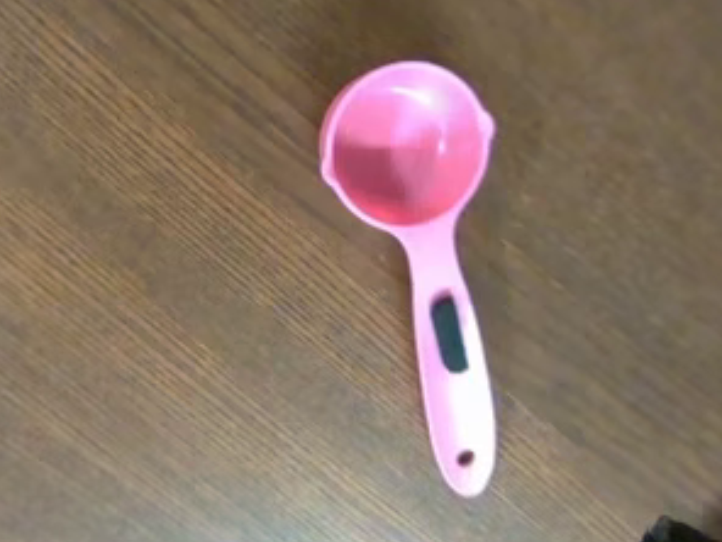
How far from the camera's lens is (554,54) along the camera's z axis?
25.0 cm

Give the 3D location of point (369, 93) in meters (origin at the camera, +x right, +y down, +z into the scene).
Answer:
(0.002, -0.050, 0.225)

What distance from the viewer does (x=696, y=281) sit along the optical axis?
10.83 inches

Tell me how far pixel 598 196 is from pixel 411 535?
0.127 meters

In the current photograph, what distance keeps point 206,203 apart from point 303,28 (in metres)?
0.059

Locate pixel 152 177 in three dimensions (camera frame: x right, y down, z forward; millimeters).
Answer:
(-62, -28, 228)

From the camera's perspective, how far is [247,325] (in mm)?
243

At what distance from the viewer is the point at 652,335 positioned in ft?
0.902

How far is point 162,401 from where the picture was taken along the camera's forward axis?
241 millimetres

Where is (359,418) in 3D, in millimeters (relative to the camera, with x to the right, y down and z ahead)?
(-1, 47, 256)

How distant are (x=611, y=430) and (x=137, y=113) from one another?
7.35 inches

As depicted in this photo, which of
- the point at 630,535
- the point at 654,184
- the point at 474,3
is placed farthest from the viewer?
the point at 630,535

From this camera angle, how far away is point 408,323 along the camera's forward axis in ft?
0.834

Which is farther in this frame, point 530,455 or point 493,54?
point 530,455

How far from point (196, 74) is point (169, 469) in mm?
122

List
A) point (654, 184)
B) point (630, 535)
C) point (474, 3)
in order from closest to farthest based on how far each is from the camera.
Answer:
1. point (474, 3)
2. point (654, 184)
3. point (630, 535)

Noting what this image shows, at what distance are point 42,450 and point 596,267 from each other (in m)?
0.185

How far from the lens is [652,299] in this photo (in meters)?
0.273

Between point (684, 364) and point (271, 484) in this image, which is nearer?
point (271, 484)

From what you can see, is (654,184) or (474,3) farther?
(654,184)

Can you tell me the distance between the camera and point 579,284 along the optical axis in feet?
0.871

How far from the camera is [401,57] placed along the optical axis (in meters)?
0.239

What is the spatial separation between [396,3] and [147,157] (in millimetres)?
86
